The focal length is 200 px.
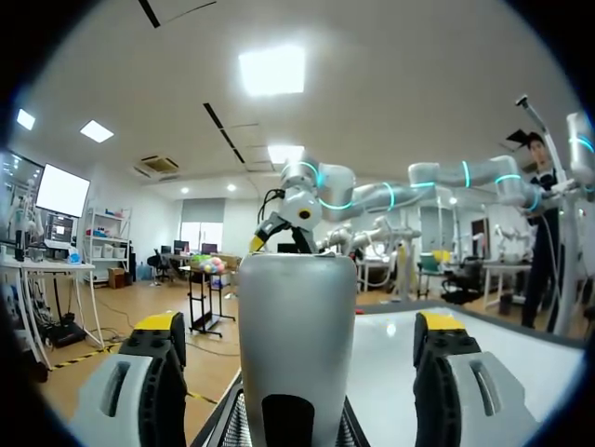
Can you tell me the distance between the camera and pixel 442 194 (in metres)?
3.976

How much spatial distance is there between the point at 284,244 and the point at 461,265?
12.960 feet

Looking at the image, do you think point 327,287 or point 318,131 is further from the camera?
point 318,131

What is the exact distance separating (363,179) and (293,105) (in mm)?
2567

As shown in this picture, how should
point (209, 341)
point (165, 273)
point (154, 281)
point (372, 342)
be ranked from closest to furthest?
point (372, 342)
point (209, 341)
point (154, 281)
point (165, 273)

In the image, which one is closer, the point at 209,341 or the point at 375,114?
the point at 209,341

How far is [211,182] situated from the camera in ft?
13.753

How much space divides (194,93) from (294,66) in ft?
3.741

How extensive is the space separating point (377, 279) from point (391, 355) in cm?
432.2

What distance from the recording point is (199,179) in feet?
12.917

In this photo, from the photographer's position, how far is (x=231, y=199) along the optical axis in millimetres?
5066

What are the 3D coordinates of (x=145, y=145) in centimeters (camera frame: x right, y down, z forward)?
(-264.4, -143.1, 230.9)

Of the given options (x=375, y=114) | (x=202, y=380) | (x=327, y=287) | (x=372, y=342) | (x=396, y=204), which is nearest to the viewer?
(x=327, y=287)

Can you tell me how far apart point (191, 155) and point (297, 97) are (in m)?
2.251

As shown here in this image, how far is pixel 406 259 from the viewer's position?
1.999 metres

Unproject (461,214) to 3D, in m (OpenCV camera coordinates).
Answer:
(4.276, -0.424, 3.993)

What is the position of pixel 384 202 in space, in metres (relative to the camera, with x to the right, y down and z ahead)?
(0.273, -0.092, 0.608)

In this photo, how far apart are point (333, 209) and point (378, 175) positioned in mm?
3830

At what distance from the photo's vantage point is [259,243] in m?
0.351

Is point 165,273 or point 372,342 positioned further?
point 165,273

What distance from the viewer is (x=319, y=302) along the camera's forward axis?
6.4 centimetres

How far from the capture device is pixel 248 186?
455.3 centimetres

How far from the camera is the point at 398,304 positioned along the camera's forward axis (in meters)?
0.680
